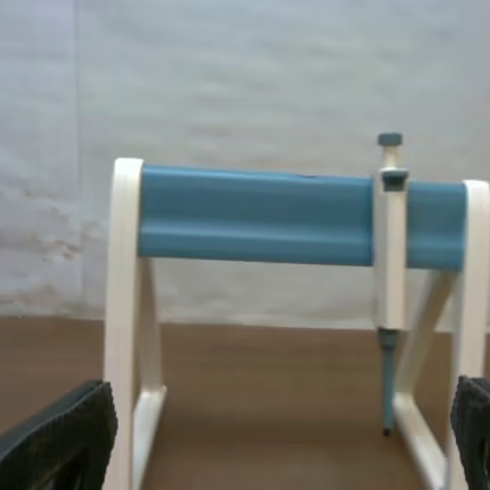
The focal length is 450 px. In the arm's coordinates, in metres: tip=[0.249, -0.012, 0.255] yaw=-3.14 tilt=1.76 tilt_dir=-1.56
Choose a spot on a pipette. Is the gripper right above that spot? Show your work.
Pipette: at (391, 259)
Going straight down, the gripper lands: below the picture
Error right in the picture: about 0.079 m
Error up in the picture: about 0.232 m
Picture right, in the arm's axes = (cos(yaw), sin(yaw)) = (cos(-3.14), sin(-3.14)) = (-1.000, -0.002)
Picture up, in the arm's axes = (-sin(yaw), cos(yaw)) = (0.002, -1.000)
Move = error right * picture right + error up * picture up = 0.079 * (-1.000, -0.002) + 0.232 * (0.002, -1.000) = (-0.079, -0.232) m
Target = tip + move = (0.249, -0.012) + (-0.079, -0.232) = (0.170, -0.244) m
Length of the move = sqrt((-0.079)^2 + (-0.232)^2) = 0.245 m
Lined up (within 0.02 m)? 0.245 >= 0.02, so no
